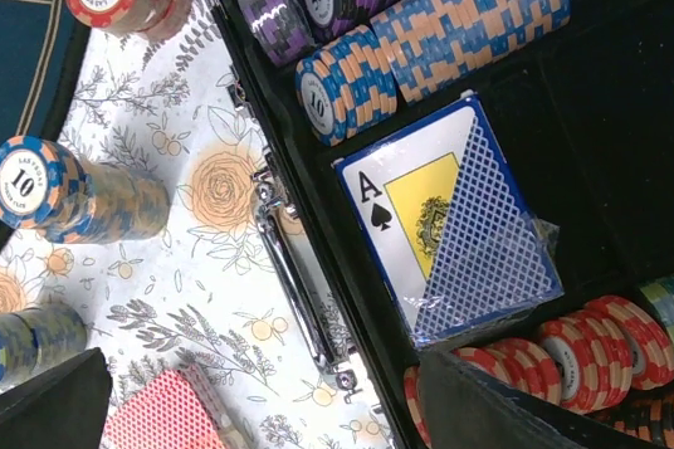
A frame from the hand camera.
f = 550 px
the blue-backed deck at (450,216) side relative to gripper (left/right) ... Right
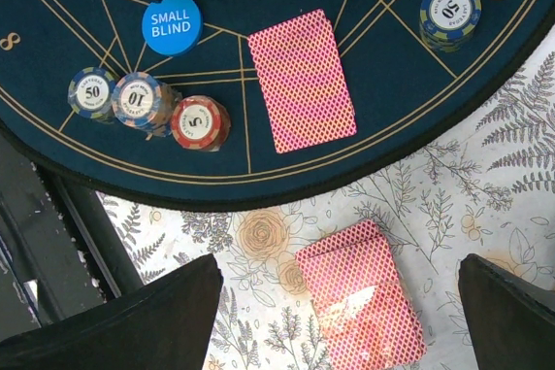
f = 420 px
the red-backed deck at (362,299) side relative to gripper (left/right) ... Right
